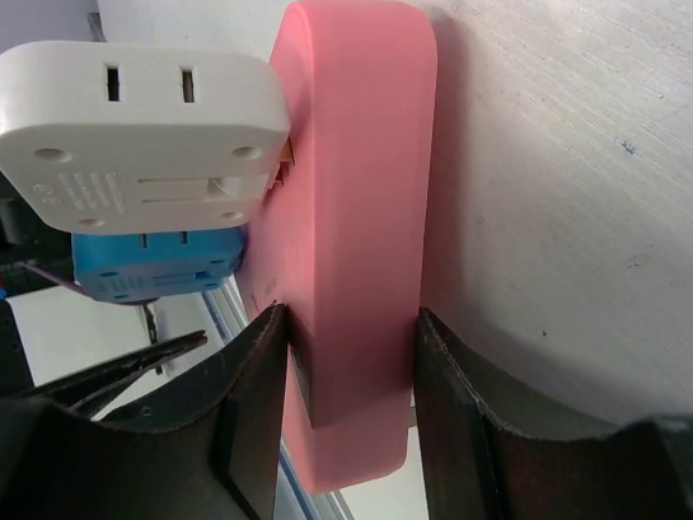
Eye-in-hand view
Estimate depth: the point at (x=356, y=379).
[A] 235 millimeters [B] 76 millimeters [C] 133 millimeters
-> C
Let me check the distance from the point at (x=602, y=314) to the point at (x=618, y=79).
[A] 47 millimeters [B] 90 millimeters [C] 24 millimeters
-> A
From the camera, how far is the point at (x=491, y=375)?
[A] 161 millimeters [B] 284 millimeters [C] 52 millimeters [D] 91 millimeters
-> D
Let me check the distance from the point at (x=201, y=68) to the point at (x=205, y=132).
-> 12 millimeters
